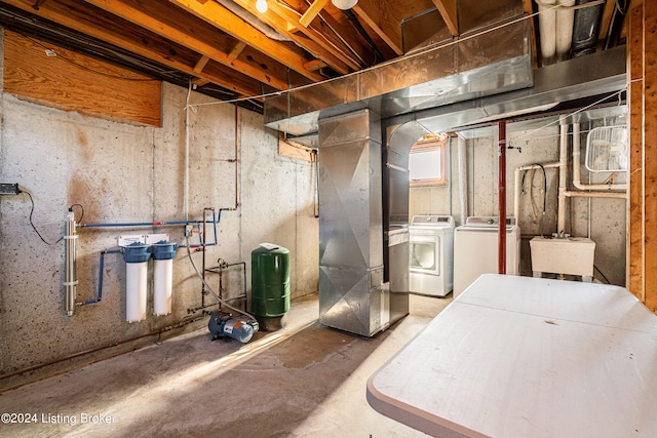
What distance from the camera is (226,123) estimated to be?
11.3 feet

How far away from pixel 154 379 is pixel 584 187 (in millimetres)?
5100

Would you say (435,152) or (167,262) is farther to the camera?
(435,152)

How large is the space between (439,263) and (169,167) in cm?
364

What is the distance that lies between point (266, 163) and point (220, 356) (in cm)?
236

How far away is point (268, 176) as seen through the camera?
155 inches

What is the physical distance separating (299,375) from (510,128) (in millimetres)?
3804

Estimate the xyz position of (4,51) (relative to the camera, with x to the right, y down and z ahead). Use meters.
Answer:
(-2.34, -1.21, 2.12)

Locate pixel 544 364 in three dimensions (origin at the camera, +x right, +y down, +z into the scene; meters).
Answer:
(0.67, 0.45, 0.91)

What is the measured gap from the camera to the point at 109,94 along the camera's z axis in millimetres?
2607

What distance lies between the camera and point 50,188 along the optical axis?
2307 millimetres

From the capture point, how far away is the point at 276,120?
11.0 ft

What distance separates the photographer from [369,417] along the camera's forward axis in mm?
1845

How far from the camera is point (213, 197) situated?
3.35m

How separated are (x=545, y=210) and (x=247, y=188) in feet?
13.3

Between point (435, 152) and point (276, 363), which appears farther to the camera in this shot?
point (435, 152)

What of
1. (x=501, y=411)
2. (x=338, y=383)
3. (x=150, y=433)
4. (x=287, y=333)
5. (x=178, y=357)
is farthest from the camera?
(x=287, y=333)

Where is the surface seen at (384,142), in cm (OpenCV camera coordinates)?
(62, -86, 327)

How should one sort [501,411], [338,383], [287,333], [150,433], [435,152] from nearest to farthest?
[501,411] → [150,433] → [338,383] → [287,333] → [435,152]

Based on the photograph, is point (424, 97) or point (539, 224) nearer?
point (424, 97)

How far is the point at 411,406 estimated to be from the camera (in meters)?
0.71

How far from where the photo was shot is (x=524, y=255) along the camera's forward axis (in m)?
4.24

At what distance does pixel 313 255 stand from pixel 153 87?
9.77 feet
